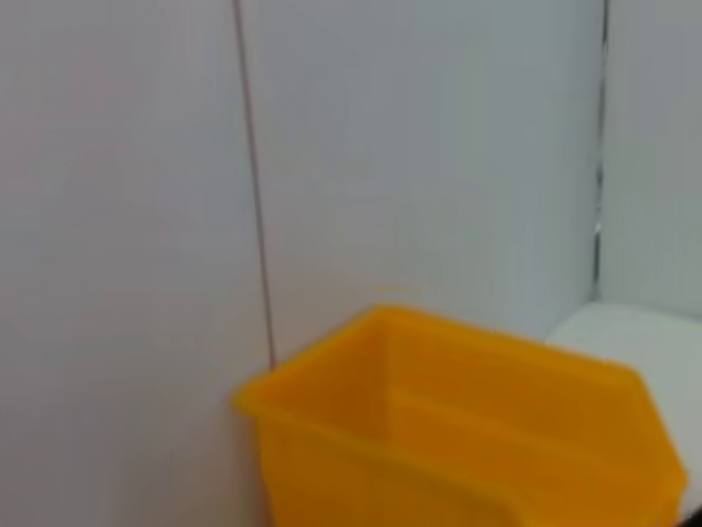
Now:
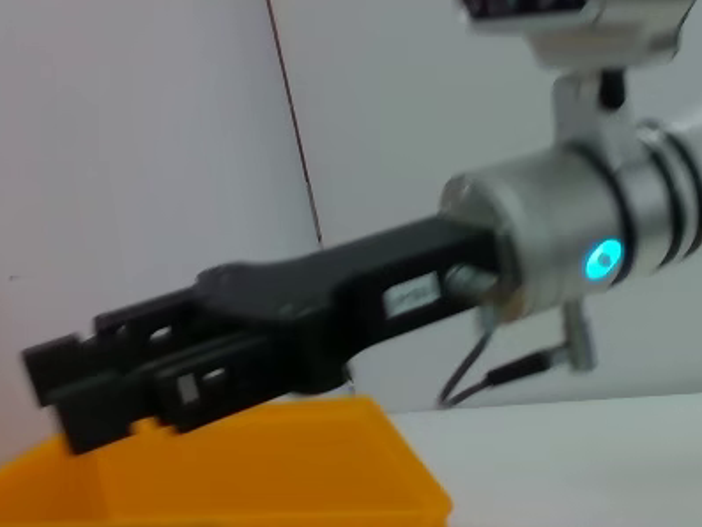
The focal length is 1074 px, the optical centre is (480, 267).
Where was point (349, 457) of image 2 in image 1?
[605, 416]
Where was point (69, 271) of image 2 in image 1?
[390, 174]
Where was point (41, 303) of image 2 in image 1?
[364, 203]
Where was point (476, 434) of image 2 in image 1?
out of view
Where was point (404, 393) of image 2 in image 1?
[641, 291]
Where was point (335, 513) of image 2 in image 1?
[581, 456]
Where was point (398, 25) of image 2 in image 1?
out of view
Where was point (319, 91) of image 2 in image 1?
out of view
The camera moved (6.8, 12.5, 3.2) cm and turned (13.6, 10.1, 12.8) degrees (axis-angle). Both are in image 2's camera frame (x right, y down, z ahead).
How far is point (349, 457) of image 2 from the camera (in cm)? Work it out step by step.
In image 1: (605, 416)
Lens distortion: small
Without the rotation = (605, 416) rotated by (-13.6, -10.1, -12.8) degrees = (479, 674)
Parallax in y = 674 - 457 = 217 px
Pixels from centre = 674 - 267 = 407 px
Depth = (focal length * move down - pixels from centre * move ahead) / parallax = (1074 * 12.5 - 407 * 3.2) / 217 = (13425 - 1302.4) / 217 = 12122.6 / 217 = 55.9 cm
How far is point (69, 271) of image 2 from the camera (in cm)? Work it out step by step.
In image 1: (390, 174)
Lens distortion: small
Without the rotation = (390, 174) rotated by (-13.6, -10.1, -12.8) degrees = (203, 475)
Parallax in y = 475 - 271 = 204 px
Pixels from centre = 475 - 267 = 208 px
Depth = (focal length * move down - pixels from centre * move ahead) / parallax = (1074 * 12.5 - 208 * 3.2) / 204 = (13425 - 665.6) / 204 = 12759.4 / 204 = 62.5 cm
